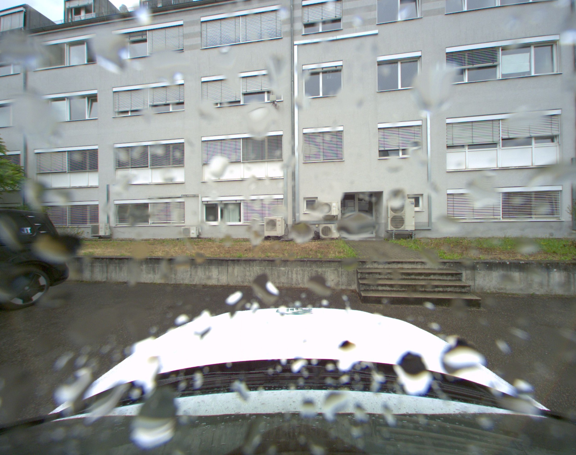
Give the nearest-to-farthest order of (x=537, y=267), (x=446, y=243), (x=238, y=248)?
1. (x=537, y=267)
2. (x=238, y=248)
3. (x=446, y=243)

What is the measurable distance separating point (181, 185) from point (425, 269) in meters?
11.4

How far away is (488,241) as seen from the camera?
7.29 meters

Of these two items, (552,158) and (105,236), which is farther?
(105,236)

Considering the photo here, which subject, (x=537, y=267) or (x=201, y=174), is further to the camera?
(x=201, y=174)

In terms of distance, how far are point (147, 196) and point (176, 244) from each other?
171 inches

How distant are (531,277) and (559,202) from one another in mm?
8019

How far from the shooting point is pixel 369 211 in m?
13.4

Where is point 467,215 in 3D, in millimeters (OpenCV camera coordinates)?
(7820, -530, 9547)

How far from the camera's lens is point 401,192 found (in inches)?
389

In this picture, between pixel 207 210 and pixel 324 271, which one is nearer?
pixel 324 271

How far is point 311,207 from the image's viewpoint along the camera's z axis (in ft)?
35.2

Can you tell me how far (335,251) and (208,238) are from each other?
681 cm

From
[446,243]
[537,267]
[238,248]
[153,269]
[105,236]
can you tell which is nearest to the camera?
[537,267]

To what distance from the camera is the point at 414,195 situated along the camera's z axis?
9954 mm

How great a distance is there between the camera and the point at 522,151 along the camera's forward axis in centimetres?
923

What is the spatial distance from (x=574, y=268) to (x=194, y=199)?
12.9 metres

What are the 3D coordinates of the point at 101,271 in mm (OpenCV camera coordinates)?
(-4973, 1148, 6019)

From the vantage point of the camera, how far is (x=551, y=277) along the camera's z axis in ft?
14.3

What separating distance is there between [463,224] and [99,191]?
1840 cm

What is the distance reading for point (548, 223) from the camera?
8.97m

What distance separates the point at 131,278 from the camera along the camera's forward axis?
587cm

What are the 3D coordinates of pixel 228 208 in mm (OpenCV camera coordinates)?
(-3108, -961, 11692)
